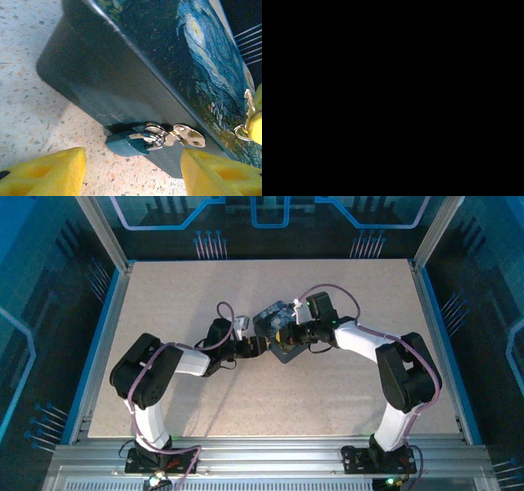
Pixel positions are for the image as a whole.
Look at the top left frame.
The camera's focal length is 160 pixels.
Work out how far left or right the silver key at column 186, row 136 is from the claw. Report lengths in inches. Roughly 1.1 inches to the right for the silver key at column 186, row 136.
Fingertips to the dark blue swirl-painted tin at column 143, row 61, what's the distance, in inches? The fingertips are 2.3 inches from the dark blue swirl-painted tin at column 143, row 61.
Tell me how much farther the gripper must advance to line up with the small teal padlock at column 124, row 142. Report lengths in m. 0.013 metres more.
